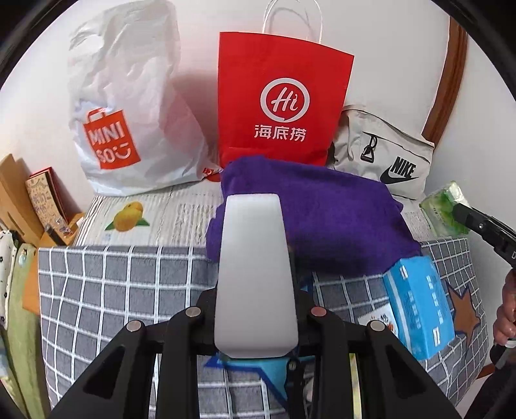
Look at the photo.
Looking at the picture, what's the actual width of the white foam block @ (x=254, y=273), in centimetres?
3 cm, roughly.
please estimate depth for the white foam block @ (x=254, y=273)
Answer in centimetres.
The camera is 8 cm from the white foam block @ (x=254, y=273).
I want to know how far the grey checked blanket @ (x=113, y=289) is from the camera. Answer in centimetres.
Approximately 20 cm.
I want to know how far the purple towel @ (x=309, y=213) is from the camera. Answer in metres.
Around 0.33 m.
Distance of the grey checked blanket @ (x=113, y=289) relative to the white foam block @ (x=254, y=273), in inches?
Around 9 in, point to point.
